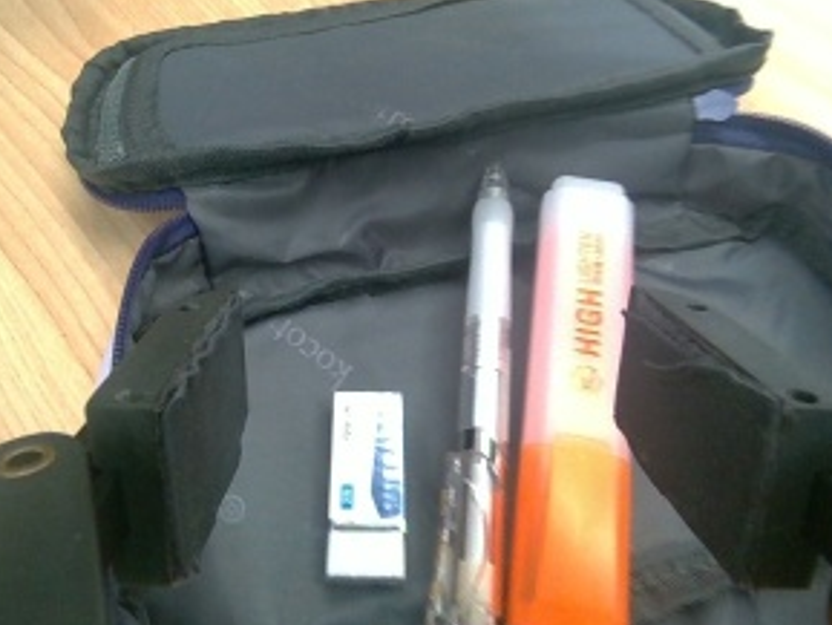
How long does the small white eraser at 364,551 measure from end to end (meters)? 0.042
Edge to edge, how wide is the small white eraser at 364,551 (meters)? 0.017
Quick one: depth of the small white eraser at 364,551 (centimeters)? 13.9
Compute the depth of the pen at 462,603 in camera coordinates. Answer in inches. 5.1
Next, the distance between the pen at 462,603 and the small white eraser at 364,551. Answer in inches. 0.9
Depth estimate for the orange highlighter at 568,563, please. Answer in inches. 5.0
